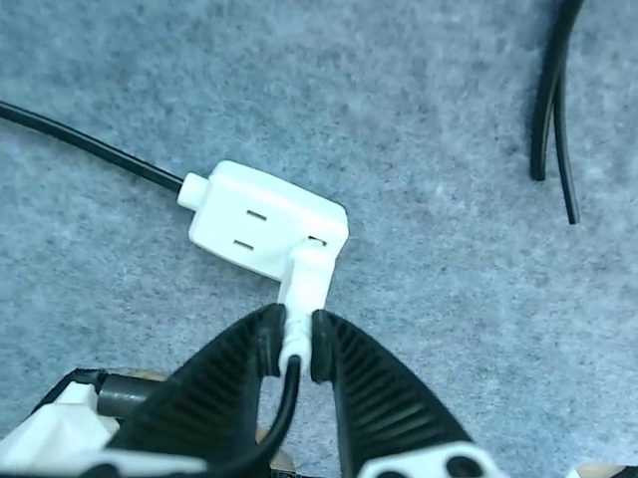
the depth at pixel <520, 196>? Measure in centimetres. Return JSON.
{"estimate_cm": 16.0}

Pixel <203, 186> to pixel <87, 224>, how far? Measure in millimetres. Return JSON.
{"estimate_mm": 49}

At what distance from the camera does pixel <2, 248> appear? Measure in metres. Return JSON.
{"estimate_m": 0.160}

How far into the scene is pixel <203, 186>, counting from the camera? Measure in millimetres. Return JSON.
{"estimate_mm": 141}

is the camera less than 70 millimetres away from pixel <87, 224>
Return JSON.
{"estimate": false}

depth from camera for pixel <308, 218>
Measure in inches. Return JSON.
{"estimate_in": 5.6}

